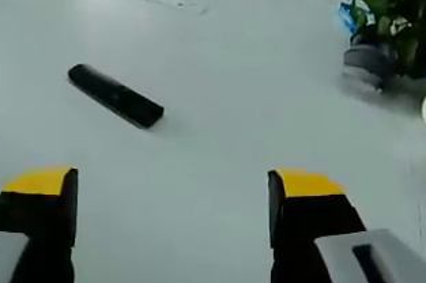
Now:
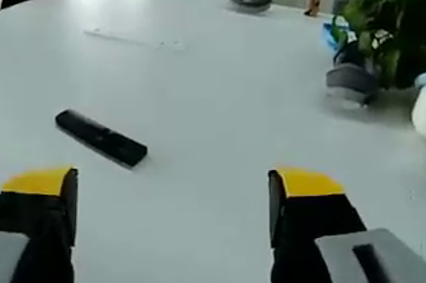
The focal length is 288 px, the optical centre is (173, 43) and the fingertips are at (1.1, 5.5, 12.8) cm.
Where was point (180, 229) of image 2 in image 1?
[193, 195]
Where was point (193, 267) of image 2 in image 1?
[204, 236]
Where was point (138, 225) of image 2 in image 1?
[151, 188]
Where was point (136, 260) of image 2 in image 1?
[148, 226]
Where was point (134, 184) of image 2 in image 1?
[148, 146]
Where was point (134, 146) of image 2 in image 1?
[150, 106]
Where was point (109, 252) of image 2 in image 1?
[119, 217]
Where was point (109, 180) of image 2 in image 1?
[123, 140]
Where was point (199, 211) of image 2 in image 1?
[213, 178]
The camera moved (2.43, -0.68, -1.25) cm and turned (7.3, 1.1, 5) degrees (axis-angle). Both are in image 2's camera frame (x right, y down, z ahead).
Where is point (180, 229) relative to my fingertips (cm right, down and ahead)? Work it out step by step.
Same point in image 1: (193, 195)
Lens distortion: too large to triangulate
Depth by eye: about 25.6 cm
Right of the camera: about 0.8 cm
Down from the camera: about 19.5 cm
From the fingertips = (right, down, depth) - fingertips = (0.8, 19.5, 25.6) - (1.1, 5.5, 12.8) = (-0.3, 14.0, 12.8) cm
Between the fingers? no
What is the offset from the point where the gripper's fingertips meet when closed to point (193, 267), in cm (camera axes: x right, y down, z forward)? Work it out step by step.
Same point in image 1: (204, 236)
Lens distortion: too large to triangulate
Depth by eye: about 21.2 cm
Right of the camera: about 2.0 cm
Down from the camera: about 21.3 cm
From the fingertips = (right, down, depth) - fingertips = (2.0, 21.3, 21.2) - (1.1, 5.5, 12.8) = (0.9, 15.8, 8.4) cm
Between the fingers? no
